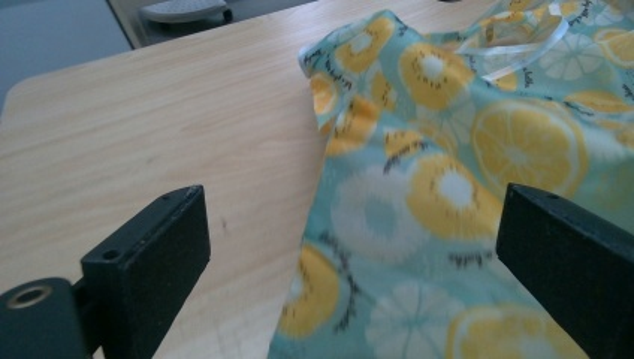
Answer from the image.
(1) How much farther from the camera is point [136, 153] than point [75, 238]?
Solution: Roughly 2.1 inches
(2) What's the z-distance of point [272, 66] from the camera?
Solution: Roughly 14.0 inches
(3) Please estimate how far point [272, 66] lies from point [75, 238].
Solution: Roughly 9.5 inches
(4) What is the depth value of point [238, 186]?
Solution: Roughly 9.8 inches
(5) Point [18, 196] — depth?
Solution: Roughly 10.1 inches
